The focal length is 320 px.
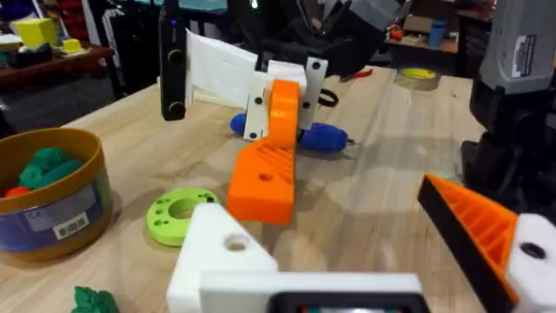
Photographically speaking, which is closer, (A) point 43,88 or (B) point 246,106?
(B) point 246,106

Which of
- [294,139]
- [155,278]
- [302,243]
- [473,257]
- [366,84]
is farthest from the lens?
[366,84]

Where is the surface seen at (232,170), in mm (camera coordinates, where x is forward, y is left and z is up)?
(486, 66, -17)

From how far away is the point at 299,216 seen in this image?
405 mm

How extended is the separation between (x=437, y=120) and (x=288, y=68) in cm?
48.9

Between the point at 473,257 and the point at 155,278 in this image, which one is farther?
the point at 155,278

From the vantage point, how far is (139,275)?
0.330 meters

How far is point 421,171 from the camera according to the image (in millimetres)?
491

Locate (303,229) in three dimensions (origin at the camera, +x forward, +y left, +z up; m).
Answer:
(0.386, -0.034, -0.085)

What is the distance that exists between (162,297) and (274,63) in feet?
0.811

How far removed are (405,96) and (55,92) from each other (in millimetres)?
3150

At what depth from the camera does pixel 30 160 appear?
1.276ft

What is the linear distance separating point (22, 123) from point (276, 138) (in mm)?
2833

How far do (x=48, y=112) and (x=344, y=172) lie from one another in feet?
9.178

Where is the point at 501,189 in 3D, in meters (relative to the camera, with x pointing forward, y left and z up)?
(0.396, -0.283, -0.037)

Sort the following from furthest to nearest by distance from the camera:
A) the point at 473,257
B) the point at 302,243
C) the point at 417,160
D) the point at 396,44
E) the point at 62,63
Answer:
the point at 396,44
the point at 62,63
the point at 417,160
the point at 302,243
the point at 473,257

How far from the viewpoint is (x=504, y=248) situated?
113 mm

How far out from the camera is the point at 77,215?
330 millimetres

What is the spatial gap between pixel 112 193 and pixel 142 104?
1.010 feet

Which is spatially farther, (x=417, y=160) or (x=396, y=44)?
(x=396, y=44)

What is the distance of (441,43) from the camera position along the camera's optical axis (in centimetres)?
204.3

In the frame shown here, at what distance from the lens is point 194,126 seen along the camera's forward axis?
609 millimetres

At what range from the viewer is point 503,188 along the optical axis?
0.394m
